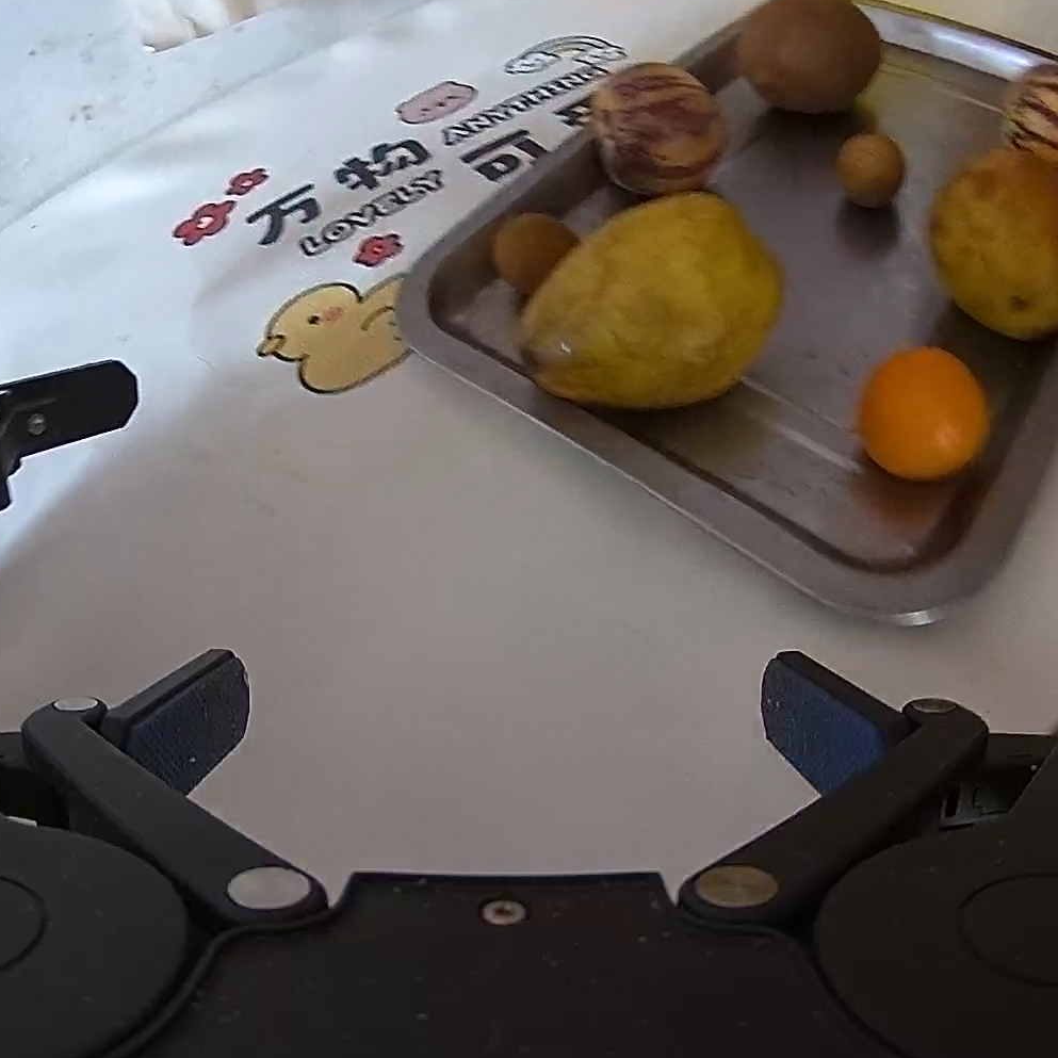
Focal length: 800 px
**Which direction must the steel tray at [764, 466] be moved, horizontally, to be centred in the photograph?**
left

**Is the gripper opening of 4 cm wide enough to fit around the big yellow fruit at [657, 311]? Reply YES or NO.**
NO

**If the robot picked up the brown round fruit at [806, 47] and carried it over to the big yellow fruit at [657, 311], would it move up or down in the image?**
down

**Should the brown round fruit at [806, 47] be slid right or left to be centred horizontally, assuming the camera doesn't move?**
left

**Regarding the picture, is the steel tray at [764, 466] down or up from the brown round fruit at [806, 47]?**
down

